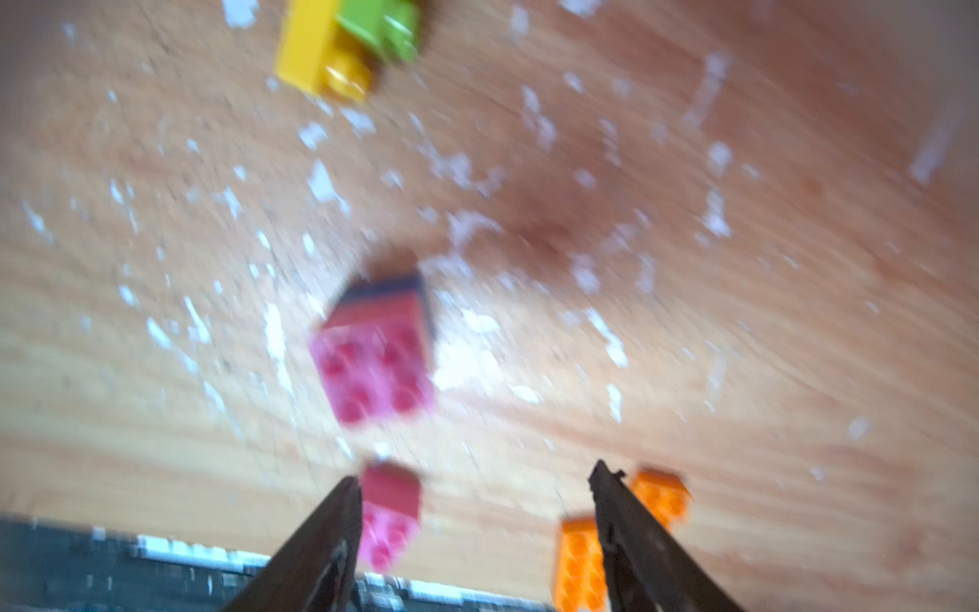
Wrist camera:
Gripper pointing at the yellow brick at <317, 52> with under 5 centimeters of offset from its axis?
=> no
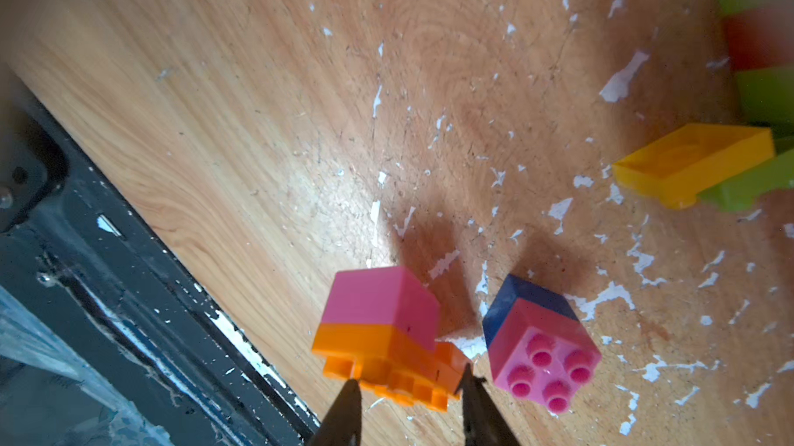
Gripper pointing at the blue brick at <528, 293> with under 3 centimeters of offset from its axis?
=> no
